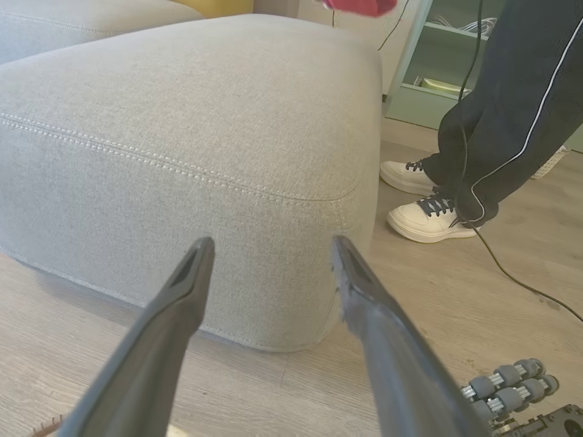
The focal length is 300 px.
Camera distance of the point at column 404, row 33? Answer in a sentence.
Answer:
In camera coordinates, the point at column 404, row 33 has a depth of 52.9 in.
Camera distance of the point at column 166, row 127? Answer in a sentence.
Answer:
In camera coordinates, the point at column 166, row 127 has a depth of 11.5 in.
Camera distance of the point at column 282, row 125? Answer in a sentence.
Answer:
In camera coordinates, the point at column 282, row 125 has a depth of 12.7 in.
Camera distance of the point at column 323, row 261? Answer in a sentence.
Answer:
In camera coordinates, the point at column 323, row 261 has a depth of 11.7 in.
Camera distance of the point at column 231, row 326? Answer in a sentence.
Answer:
In camera coordinates, the point at column 231, row 326 has a depth of 14.4 in.
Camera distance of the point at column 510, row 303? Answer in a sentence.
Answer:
In camera coordinates, the point at column 510, row 303 has a depth of 27.5 in.
